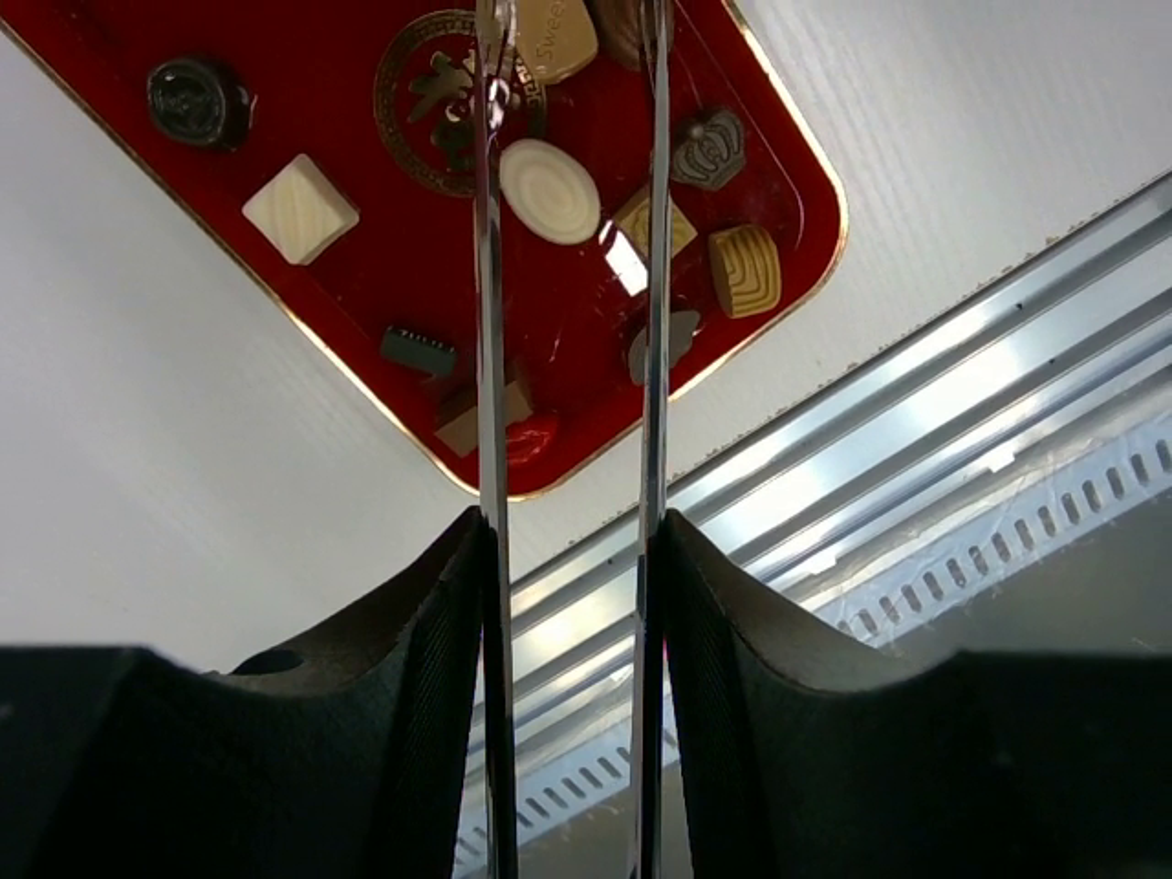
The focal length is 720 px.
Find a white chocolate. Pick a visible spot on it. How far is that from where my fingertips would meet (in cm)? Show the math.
Where the fingertips would meet: pixel (571, 532), depth: about 14.9 cm
White chocolate: pixel (299, 209), depth: about 22.4 cm
Forward = object depth - fingertip depth = 22.4 - 14.9 = 7.5 cm
Right of the fingertips: about -8.7 cm
Down from the fingertips: about -9.2 cm
Distance = sqrt(forward^2 + right^2 + down^2) = sqrt(7.5^2 + (-8.7)^2 + (-9.2)^2) = 14.7 cm
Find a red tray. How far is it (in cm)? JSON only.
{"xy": [312, 59], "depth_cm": 22.2}
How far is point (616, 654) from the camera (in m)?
0.327
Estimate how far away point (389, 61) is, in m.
0.224
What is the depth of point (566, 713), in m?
0.339
